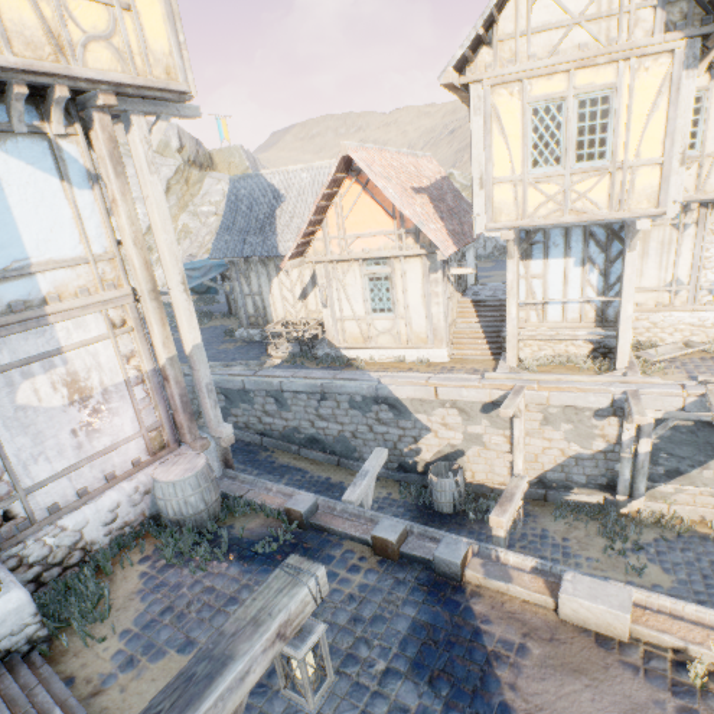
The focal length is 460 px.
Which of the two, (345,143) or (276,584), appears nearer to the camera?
(276,584)

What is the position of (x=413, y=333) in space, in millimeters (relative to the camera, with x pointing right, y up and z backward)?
(1786, 709, -14436)

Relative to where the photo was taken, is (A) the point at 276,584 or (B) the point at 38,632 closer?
(A) the point at 276,584

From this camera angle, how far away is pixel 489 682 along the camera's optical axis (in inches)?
190

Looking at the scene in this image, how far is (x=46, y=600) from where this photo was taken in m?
6.65

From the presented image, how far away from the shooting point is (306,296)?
1815cm

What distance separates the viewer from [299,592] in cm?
258

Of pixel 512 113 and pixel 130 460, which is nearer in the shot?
pixel 130 460

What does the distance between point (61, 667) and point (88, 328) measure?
4672mm

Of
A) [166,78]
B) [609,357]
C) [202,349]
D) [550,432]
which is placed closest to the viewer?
[166,78]

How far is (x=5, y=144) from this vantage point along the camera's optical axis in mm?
6396

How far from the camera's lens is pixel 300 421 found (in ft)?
48.8

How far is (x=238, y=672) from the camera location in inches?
86.3

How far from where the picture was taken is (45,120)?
22.1 ft

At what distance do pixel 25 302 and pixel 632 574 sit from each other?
1241 cm

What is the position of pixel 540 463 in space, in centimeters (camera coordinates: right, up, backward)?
(496, -288, -1219)

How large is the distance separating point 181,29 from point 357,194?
6294 mm

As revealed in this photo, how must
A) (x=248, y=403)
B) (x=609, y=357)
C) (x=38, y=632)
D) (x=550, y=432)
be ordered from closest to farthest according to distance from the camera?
1. (x=38, y=632)
2. (x=550, y=432)
3. (x=609, y=357)
4. (x=248, y=403)

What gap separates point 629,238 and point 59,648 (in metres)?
13.0

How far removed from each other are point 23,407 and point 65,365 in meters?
0.80

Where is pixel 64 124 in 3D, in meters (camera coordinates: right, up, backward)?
(-4.23, 3.36, -6.98)

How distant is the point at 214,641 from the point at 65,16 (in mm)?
7811

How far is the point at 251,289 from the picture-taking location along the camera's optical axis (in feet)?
62.5
